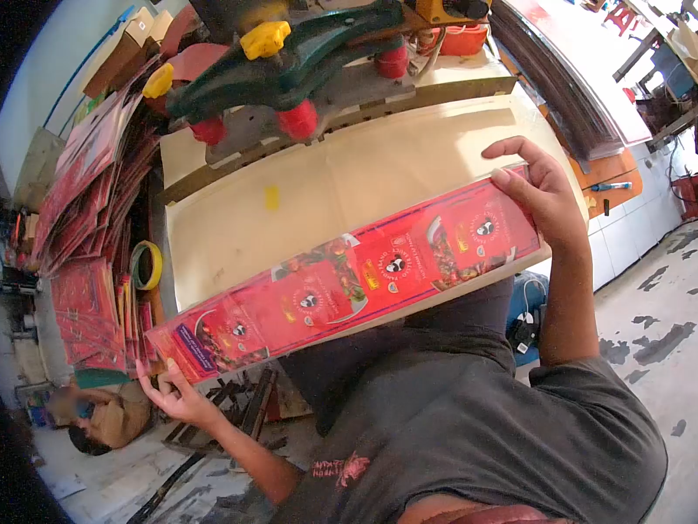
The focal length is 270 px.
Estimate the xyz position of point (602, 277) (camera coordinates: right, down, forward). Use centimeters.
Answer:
(140.2, 10.1, 99.5)

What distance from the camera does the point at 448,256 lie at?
0.904ft

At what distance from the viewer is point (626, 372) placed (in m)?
0.36

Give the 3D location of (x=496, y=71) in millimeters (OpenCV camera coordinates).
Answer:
(248, -342, 334)

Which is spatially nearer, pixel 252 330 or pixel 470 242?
pixel 470 242

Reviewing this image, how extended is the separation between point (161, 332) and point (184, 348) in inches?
1.70

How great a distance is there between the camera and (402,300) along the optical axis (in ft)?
0.98

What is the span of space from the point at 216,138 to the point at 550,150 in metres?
0.47

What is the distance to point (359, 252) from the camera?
28.3 centimetres

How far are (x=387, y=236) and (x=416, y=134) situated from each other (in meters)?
0.18

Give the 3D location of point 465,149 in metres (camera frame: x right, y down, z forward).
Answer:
(0.161, -0.161, 0.331)

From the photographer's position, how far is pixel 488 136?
1.079 ft

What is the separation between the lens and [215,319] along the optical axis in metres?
0.31

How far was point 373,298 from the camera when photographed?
29.9 cm

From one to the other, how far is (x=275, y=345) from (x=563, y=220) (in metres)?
0.37

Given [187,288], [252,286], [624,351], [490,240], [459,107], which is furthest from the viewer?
[624,351]

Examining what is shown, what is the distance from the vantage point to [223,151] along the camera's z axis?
268 millimetres

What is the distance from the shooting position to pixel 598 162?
29.8 cm

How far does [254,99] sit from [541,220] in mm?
312

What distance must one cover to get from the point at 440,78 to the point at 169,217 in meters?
0.53

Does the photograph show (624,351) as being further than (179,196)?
Yes

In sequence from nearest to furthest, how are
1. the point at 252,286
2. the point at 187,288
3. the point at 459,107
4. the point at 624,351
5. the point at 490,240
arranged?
the point at 490,240, the point at 252,286, the point at 459,107, the point at 187,288, the point at 624,351

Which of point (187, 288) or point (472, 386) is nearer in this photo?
point (472, 386)
